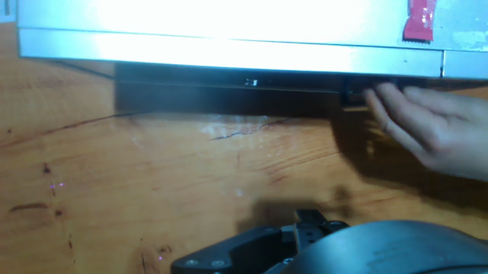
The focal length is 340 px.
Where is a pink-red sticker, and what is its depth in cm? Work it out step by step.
Position in the image: (417, 30)
Edges: (408, 18), (432, 20)
Span in the image = √((432 − 408)² + (20 − 18)²) = 24 px
True span ≈ 2.1 cm
Depth = focal length × true span ÷ span in the image = 340 × 2.1 ÷ 24 = 29.8 cm
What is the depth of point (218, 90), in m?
0.57
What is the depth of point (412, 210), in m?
0.58
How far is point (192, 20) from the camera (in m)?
0.30
